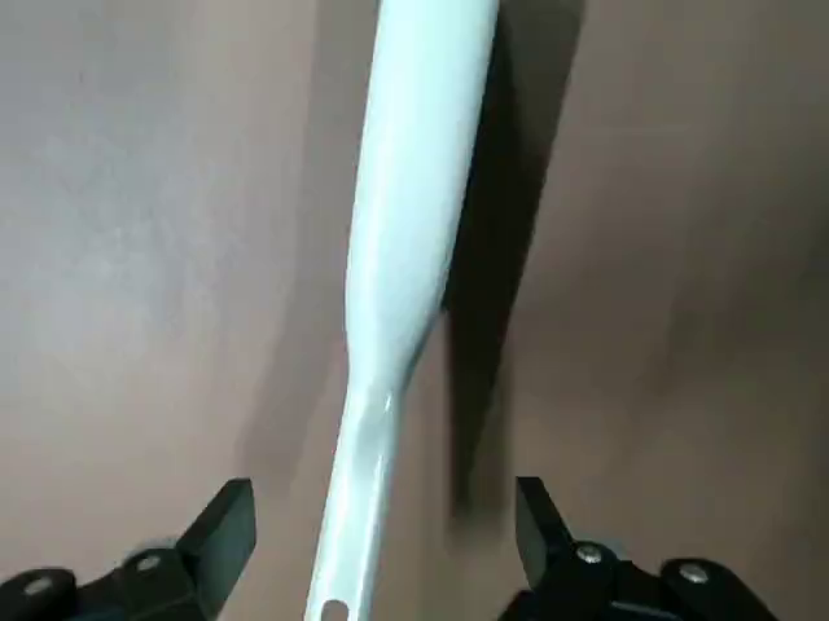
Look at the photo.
1. I need the approach-axis distance from the fingertips to the brush seen at column 417, row 193. Report lengths in centimetres. Format: JSON
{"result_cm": 2.4}
2. I'm trying to aim at the brush seen at column 417, row 193 — tell me the sideways and up/down shift. Report lengths in centimetres. Format: JSON Use signs: + is right and up.
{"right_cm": 0.9, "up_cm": 9.3}
